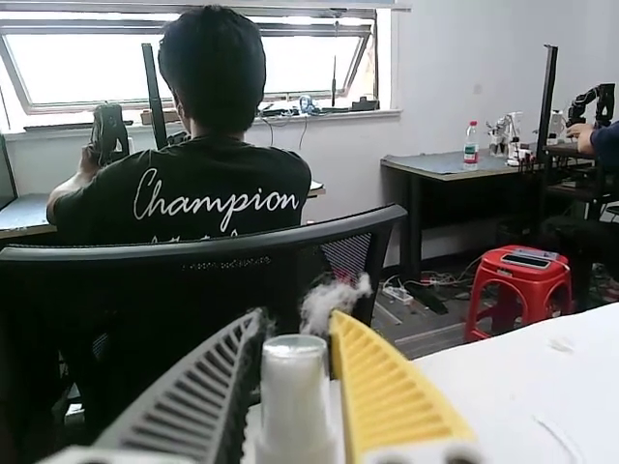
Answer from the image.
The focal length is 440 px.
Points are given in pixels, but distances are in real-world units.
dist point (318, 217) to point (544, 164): 95.1 cm.
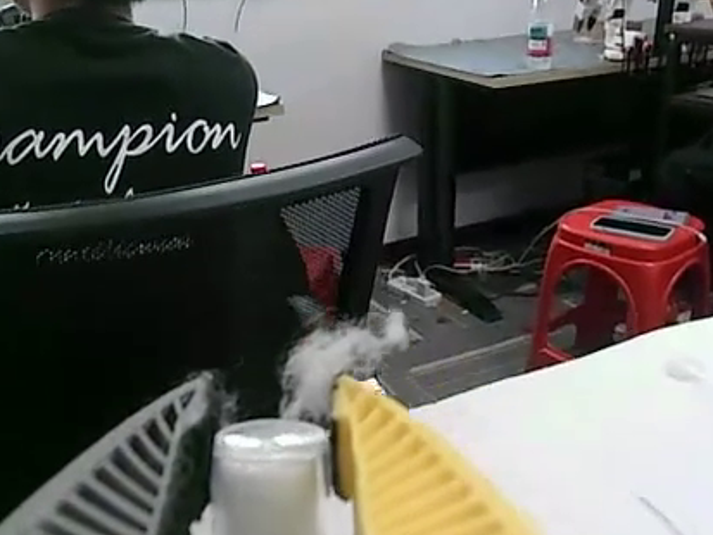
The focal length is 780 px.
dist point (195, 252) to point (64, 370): 13.3 cm.
